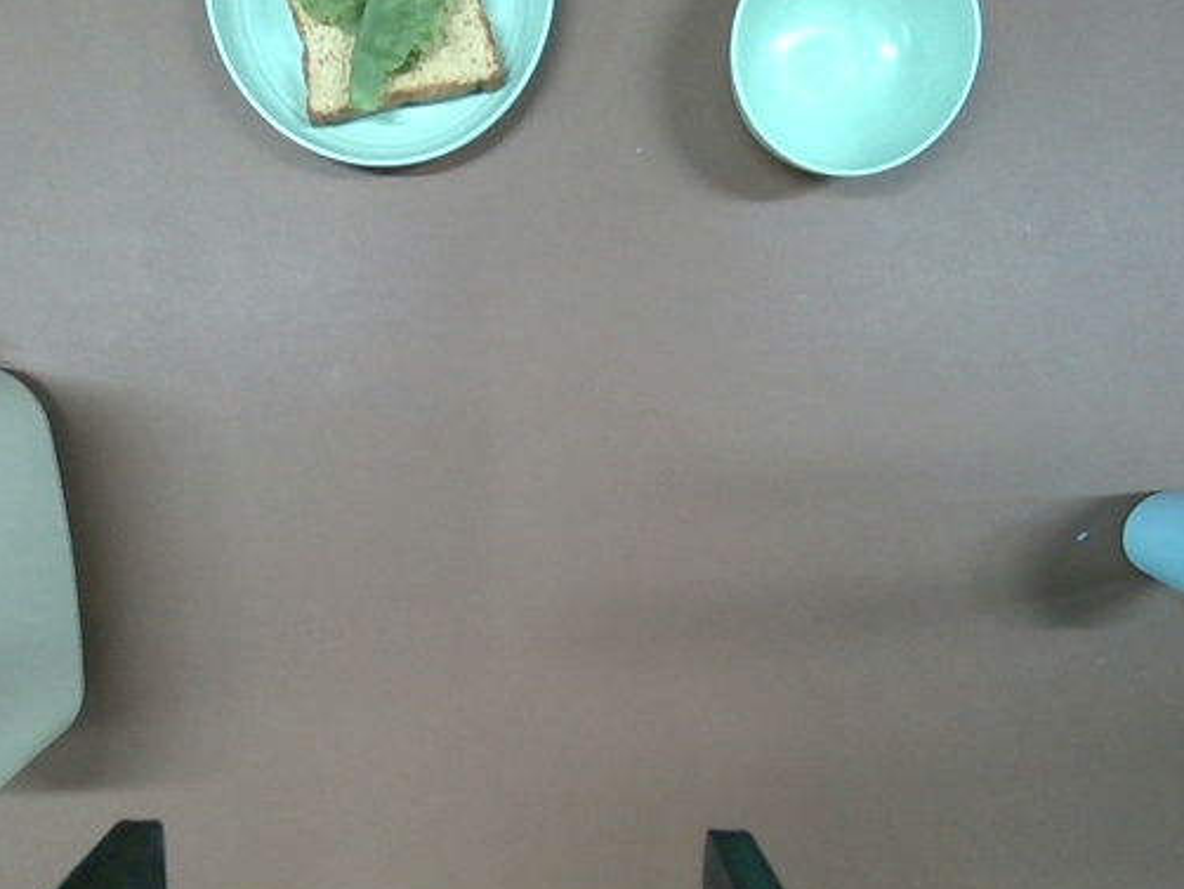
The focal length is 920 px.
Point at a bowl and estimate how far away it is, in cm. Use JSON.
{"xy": [854, 50], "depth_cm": 53.2}
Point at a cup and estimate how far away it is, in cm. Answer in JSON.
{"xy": [1180, 536], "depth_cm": 53.7}
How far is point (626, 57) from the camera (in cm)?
54.4
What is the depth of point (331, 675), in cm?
61.6
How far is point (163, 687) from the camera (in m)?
0.619
